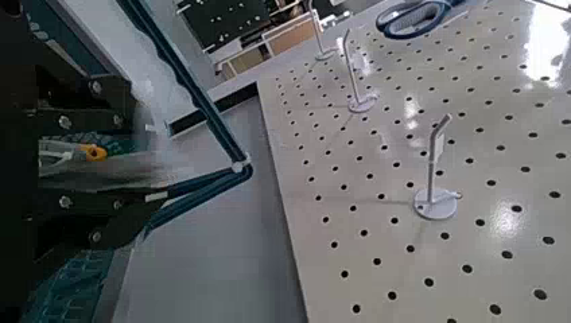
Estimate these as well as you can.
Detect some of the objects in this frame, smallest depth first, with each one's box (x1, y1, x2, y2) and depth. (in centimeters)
- white hook stand: [413, 114, 462, 219], 25.5 cm
- white hook stand: [343, 28, 378, 113], 38.2 cm

